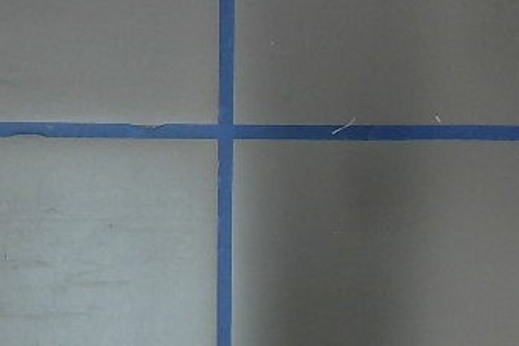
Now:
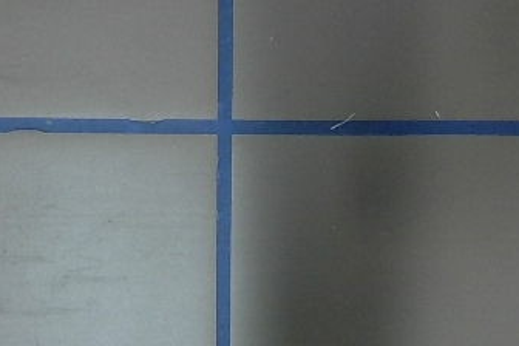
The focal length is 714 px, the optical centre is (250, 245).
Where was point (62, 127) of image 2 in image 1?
[63, 131]
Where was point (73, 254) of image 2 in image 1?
[74, 258]
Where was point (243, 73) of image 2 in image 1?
[244, 78]
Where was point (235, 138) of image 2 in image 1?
[236, 142]
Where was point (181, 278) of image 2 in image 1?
[182, 283]
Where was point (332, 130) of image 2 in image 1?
[333, 135]
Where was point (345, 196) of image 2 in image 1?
[346, 201]
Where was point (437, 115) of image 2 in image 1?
[438, 120]
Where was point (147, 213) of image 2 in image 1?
[148, 218]
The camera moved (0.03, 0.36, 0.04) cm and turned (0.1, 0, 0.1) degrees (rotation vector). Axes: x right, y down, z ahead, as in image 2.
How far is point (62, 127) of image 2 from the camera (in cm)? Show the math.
In image 1: (63, 131)
Lens distortion: small
With the camera's turn undone = (63, 131) rotated by (-0.1, 0, -0.1) degrees = (63, 133)
Disparity in y = 133 − 127 = 6 px, too small to triangulate
Estimated depth ≈ 48.1 cm
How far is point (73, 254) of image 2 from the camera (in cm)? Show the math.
In image 1: (74, 258)
Lens distortion: small
With the camera's turn undone = (74, 258) rotated by (-0.1, 0, -0.1) degrees = (74, 260)
Disparity in y = 260 − 254 = 6 px, too small to triangulate
Estimated depth ≈ 49.5 cm
